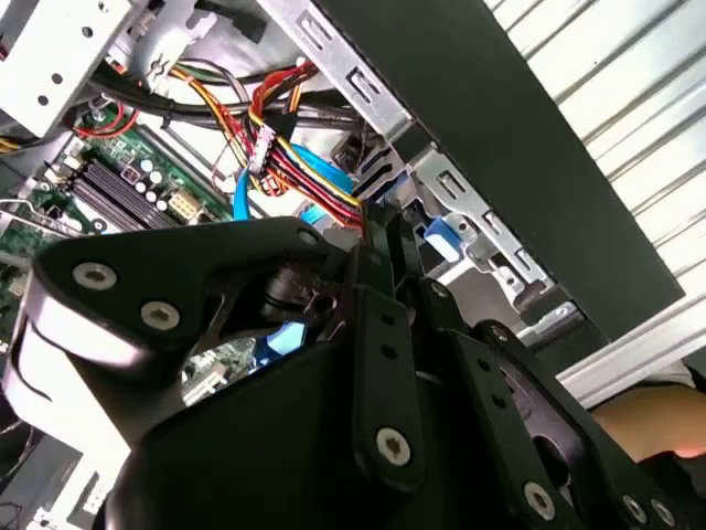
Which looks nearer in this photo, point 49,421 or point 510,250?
point 49,421

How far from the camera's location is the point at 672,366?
16.97 inches

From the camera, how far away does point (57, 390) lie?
0.07 metres

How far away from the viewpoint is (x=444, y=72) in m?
0.14

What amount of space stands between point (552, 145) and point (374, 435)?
124 mm

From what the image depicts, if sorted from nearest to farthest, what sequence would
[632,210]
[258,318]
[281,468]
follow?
[281,468] < [258,318] < [632,210]

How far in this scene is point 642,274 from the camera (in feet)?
0.57

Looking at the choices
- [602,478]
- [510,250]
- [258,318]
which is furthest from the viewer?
[510,250]

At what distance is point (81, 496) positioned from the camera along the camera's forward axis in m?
0.36

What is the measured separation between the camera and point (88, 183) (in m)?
0.31

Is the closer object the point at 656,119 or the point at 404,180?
the point at 404,180

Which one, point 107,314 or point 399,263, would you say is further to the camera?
point 399,263

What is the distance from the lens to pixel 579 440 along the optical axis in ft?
0.30

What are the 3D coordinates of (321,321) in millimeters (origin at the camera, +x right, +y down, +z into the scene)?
(-8, 15, 113)

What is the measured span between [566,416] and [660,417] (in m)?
0.42

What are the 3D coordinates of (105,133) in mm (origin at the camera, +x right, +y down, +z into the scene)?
(-159, -84, 279)

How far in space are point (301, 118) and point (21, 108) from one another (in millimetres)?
126

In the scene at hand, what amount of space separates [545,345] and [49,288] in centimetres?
18.4

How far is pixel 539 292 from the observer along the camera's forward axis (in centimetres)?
18.5

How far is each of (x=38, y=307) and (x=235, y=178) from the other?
0.26 metres

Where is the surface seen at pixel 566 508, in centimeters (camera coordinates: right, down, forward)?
(3.4, 3.9, 6.8)

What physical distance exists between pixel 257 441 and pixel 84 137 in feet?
1.02

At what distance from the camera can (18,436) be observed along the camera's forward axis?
0.33m
